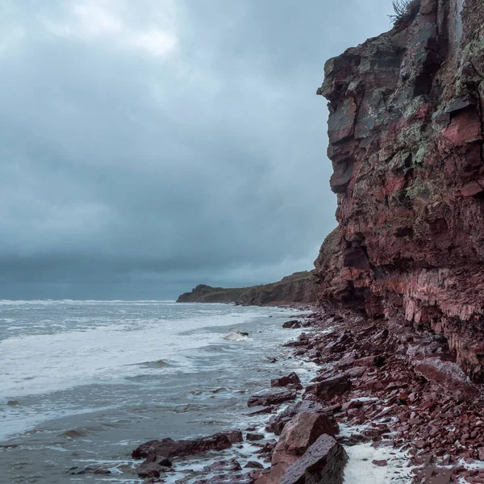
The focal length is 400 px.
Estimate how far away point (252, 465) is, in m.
6.988
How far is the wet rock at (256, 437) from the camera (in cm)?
835.2
